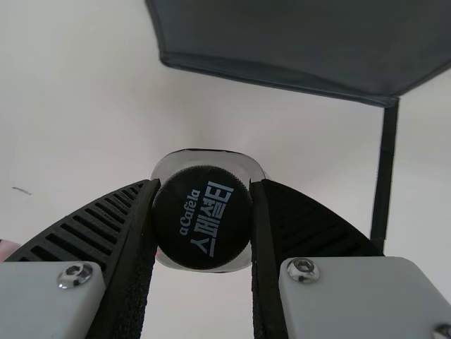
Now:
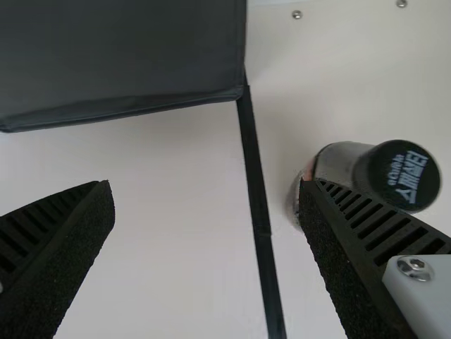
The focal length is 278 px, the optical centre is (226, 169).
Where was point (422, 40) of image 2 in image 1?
out of view
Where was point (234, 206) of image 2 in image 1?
[360, 203]
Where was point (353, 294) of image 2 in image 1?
on the gripper
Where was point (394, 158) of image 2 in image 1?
moved
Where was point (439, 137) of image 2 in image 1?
out of view
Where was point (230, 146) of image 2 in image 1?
[369, 148]
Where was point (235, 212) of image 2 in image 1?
[360, 209]
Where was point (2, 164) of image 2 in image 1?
[157, 94]
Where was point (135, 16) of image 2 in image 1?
[410, 14]
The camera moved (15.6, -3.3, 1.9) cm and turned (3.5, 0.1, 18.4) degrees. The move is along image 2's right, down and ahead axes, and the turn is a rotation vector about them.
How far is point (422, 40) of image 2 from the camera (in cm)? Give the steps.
Match in image 1: out of view, so can't triangulate
Depth ≈ 34.9 cm
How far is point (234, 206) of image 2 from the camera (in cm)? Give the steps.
Match in image 1: (360, 203)
Lens distortion: small
Corrected for the turn = (360, 203) rotated by (-3.5, -0.1, -18.4) degrees = (367, 176)
Parallax in x = 367 − 234 = 133 px
Pixels from centre = 367 − 226 = 141 px
Depth = (focal length × move right − pixels from centre × move ahead) ÷ parallax = (278 × 15.6 − 141 × 1.9) ÷ 133 = (4336.8 − 267.9) ÷ 133 = 4068.9 ÷ 133 = 30.6 cm
